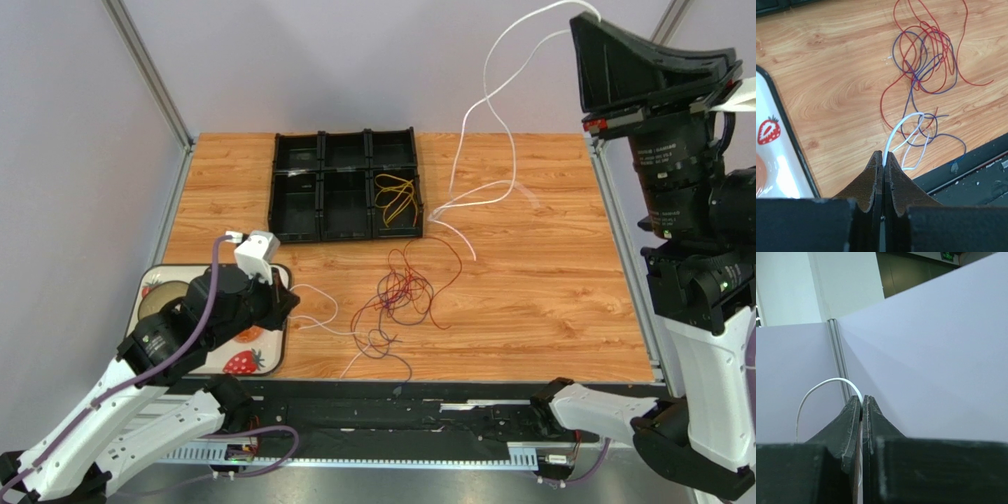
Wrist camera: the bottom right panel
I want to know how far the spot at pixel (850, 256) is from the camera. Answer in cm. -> Estimated at 155.5 centimeters.
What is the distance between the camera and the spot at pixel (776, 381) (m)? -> Somewhere near 0.706 meters.
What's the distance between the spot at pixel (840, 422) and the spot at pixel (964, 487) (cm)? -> I get 7.4 centimeters.
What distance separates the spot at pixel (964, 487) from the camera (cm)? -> It's 3.1 centimeters away.
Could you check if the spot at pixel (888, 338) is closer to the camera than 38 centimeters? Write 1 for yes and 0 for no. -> 0
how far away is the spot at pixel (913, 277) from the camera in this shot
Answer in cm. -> Roughly 331.4 centimeters from the viewpoint.
